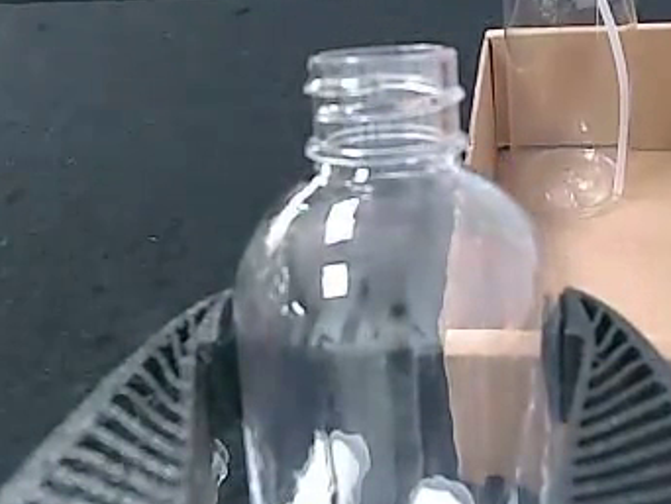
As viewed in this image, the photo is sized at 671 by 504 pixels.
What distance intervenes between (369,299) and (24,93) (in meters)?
0.407

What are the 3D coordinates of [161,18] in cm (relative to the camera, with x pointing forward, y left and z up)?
(50.5, 9.9, 13.3)

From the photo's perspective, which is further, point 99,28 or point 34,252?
point 99,28

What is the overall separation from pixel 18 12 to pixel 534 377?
514 millimetres

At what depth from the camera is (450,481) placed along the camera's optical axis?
11.2 centimetres

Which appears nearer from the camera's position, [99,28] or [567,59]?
[567,59]

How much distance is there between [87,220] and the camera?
1.232ft

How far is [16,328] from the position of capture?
335 mm

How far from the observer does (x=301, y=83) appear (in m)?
0.424

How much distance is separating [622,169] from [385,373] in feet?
0.762

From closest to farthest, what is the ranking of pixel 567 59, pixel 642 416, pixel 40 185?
pixel 642 416 → pixel 567 59 → pixel 40 185

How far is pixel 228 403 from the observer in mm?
120

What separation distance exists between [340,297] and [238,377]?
0.064 ft

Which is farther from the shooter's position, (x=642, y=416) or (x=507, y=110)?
(x=507, y=110)

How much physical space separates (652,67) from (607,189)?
0.048 metres

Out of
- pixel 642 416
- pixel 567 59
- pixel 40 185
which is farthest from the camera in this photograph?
pixel 40 185

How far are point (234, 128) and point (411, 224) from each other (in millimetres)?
304

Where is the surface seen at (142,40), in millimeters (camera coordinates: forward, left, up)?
(491, 107, 117)

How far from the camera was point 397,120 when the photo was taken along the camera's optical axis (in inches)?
4.49

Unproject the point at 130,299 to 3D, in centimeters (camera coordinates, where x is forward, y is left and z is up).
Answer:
(33.4, 7.4, -1.7)

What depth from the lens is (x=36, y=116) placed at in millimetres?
450

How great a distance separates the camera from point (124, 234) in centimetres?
36.3

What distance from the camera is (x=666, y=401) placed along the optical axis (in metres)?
0.100
